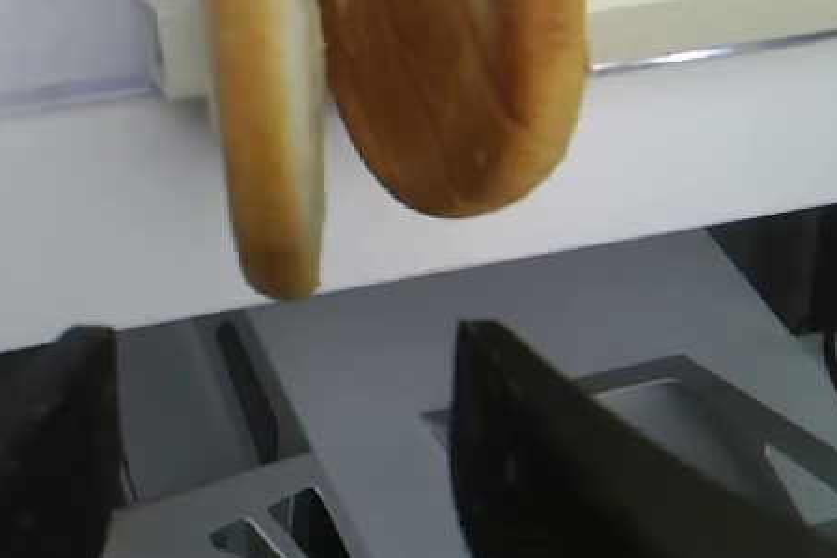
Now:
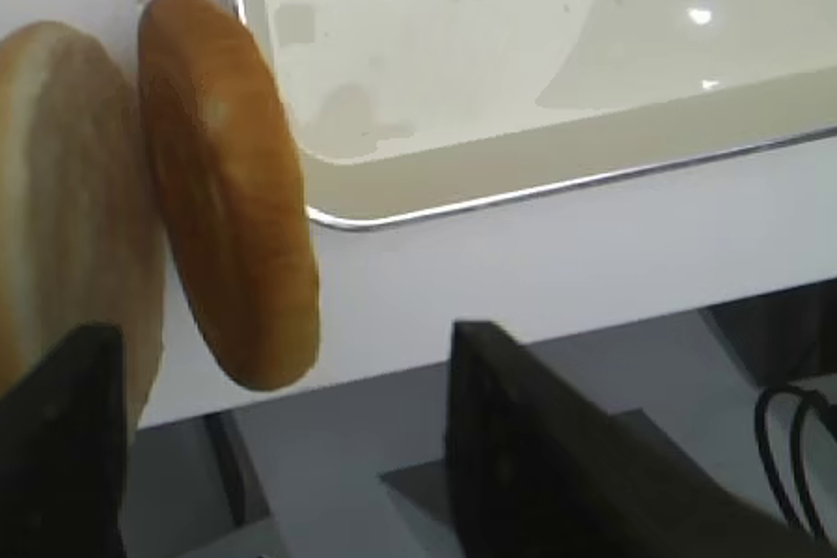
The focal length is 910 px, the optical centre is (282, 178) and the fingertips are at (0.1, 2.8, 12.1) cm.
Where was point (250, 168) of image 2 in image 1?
out of view
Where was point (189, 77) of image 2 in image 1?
out of view
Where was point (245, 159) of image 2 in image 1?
out of view
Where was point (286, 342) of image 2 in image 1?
[541, 137]
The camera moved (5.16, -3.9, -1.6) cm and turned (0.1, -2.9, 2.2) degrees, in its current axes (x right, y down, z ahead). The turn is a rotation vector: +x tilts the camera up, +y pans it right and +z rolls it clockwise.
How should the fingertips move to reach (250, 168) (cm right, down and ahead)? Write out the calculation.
Match in image 1: out of view, so can't triangulate
Depth: about 15.9 cm
Right of the camera = (x - centre x) * depth / focal length = (250 - 282) * 15.9 / 910 = -0.6 cm
Down from the camera = (y - centre y) * depth / focal length = (168 - 178) * 15.9 / 910 = -0.2 cm
Offset = (right, down, depth) - fingertips = (-0.6, -0.2, 15.9) - (0.1, 2.8, 12.1) = (-0.7, -3.0, 3.8) cm
Between the fingers? no
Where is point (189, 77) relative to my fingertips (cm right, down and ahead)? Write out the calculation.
Match in image 1: out of view, so can't triangulate
Depth: about 16.7 cm
Right of the camera = (x - centre x) * depth / focal length = (189 - 282) * 16.7 / 910 = -1.7 cm
Down from the camera = (y - centre y) * depth / focal length = (77 - 178) * 16.7 / 910 = -1.9 cm
Offset = (right, down, depth) - fingertips = (-1.7, -1.9, 16.7) - (0.1, 2.8, 12.1) = (-1.8, -4.7, 4.6) cm
Between the fingers? no
